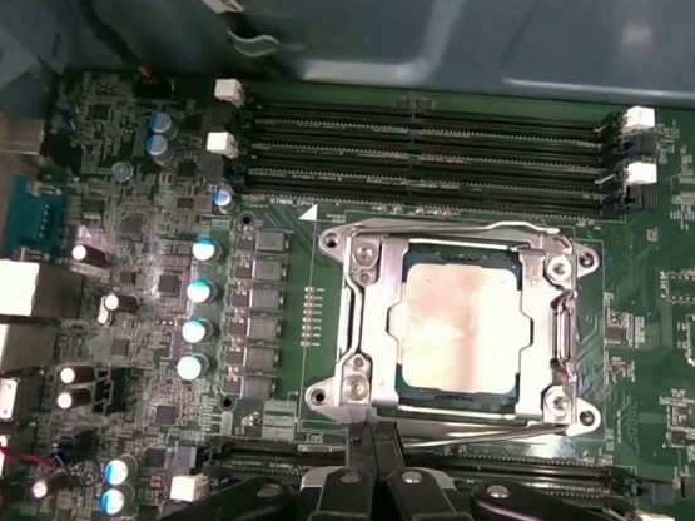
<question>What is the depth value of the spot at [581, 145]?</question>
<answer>roughly 18.7 centimeters</answer>
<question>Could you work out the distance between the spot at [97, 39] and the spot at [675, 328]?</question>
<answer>roughly 22.8 centimeters</answer>
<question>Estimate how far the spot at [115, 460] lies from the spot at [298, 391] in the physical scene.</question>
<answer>roughly 6.4 centimeters</answer>
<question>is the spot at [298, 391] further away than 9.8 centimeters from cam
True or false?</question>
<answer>true</answer>
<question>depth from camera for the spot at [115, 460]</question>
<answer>roughly 16.4 centimeters</answer>
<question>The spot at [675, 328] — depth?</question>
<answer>roughly 18.1 centimeters</answer>
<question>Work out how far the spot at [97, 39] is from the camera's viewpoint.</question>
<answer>roughly 16.5 centimeters</answer>
